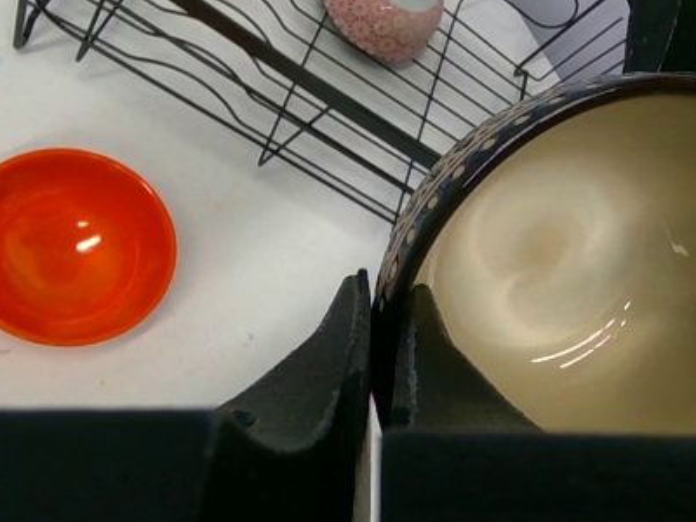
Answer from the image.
**Question:** Please tell me whether point <620, 414> or the rack located at <220, 21> is farther from the camera.
**Answer:** the rack located at <220, 21>

**Question:** How far is point <620, 414> from point <425, 195> (mm)?
**Answer:** It comes to 87 millimeters.

**Question:** please estimate depth for point <644, 207>
[mm]
**Answer:** It's about 165 millimeters away.

**Question:** Which object, point <117, 40> or the orange bowl located at <63, 246>, has more distance to the camera?
**Answer:** Looks like point <117, 40>.

**Question:** Give the depth of point <279, 131> relative to the camera. [mm]
**Answer:** Estimated at 534 millimeters.

